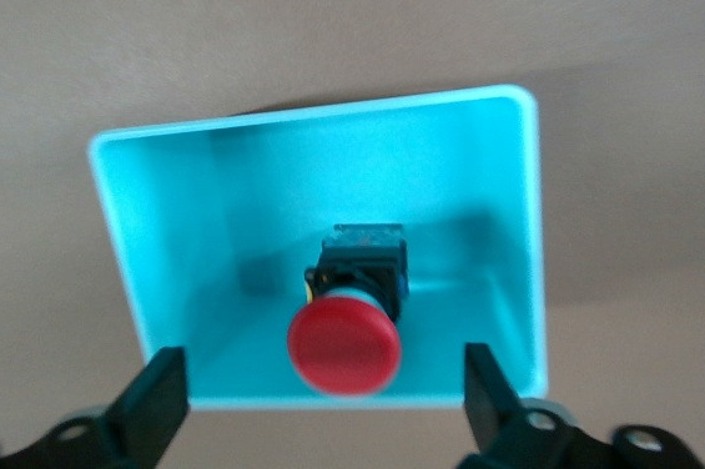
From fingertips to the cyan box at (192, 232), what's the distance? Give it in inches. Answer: approximately 3.1 inches
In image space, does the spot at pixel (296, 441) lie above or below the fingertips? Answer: below
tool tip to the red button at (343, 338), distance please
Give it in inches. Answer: approximately 0.5 inches
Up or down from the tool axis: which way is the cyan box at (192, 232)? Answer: up
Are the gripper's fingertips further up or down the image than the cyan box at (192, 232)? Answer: down
